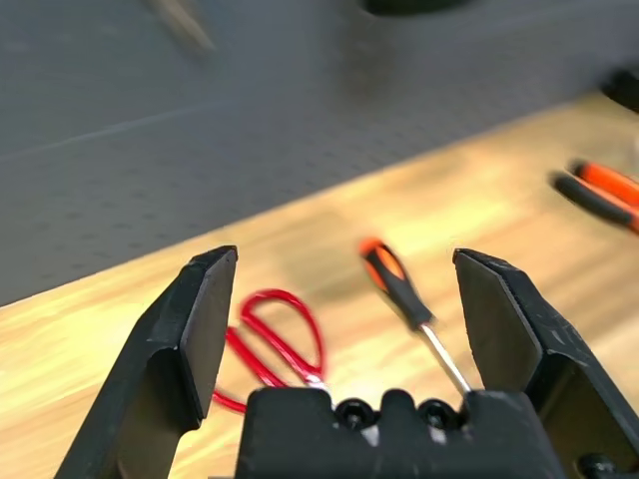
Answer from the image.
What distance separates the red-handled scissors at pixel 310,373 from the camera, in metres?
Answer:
0.276 metres
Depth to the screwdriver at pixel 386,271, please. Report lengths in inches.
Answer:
12.2 inches
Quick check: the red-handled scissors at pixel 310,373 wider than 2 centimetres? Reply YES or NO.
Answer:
YES
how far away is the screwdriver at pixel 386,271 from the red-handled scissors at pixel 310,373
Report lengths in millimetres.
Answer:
97 millimetres
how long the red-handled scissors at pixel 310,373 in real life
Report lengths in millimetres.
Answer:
79 millimetres
